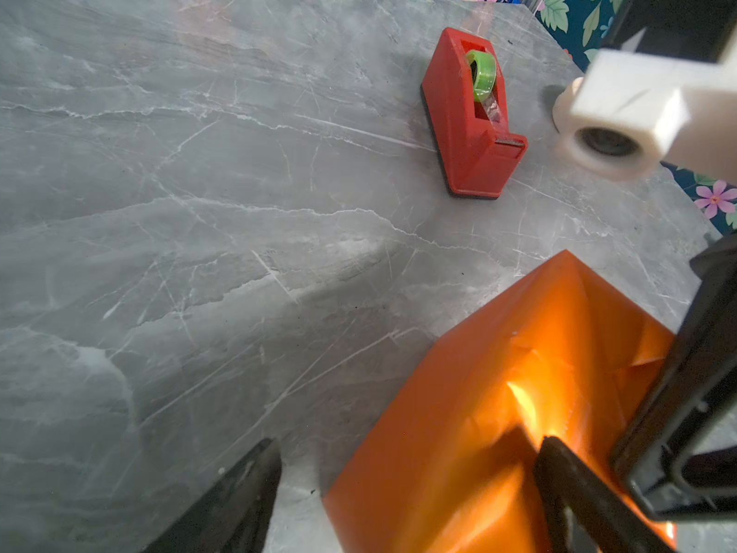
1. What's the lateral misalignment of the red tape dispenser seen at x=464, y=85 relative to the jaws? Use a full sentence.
Measured left/right from the fingertips, the red tape dispenser seen at x=464, y=85 sits 5 centimetres to the right.
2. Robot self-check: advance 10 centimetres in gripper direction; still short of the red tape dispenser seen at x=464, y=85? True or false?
True.
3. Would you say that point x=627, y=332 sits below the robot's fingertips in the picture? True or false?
False.
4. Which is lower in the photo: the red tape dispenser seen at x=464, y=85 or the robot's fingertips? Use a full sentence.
In the photo, the robot's fingertips appear lower than the red tape dispenser seen at x=464, y=85.
